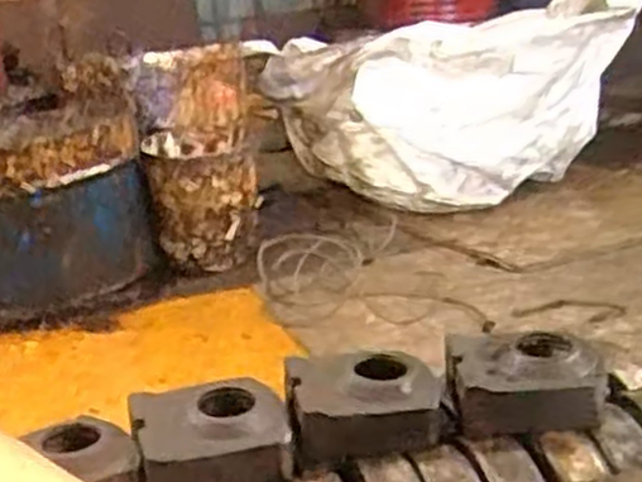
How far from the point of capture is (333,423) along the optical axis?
43.56 inches

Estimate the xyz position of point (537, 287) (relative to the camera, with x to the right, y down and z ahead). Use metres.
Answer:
(0.517, 0.113, 2.198)

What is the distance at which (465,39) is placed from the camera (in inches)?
107.58

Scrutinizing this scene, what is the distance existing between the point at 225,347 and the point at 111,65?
3.567 ft

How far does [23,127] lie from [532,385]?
82.04 inches

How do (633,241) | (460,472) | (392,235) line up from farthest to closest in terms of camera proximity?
1. (392,235)
2. (633,241)
3. (460,472)

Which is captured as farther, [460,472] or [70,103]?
[70,103]

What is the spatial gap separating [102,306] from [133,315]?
13.9cm

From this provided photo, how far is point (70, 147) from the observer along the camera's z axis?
2.249 metres

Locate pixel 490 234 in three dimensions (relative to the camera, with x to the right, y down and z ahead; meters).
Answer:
(0.497, -0.018, 2.695)

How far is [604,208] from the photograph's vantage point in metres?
2.727

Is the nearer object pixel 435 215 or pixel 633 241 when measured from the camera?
pixel 633 241

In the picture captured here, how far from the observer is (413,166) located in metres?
2.898

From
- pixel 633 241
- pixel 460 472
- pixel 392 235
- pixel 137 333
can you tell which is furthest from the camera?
pixel 392 235

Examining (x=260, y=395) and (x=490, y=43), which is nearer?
(x=260, y=395)

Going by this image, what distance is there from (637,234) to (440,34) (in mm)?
832

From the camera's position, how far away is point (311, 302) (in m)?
2.271

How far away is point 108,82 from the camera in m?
2.743

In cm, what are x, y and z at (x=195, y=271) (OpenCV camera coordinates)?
(-36.2, 8.7, 258.3)

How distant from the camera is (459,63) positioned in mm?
2788

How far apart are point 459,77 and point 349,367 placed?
180.9 cm

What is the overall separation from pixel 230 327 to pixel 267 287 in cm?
22.9

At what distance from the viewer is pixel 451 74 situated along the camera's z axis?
2.826m
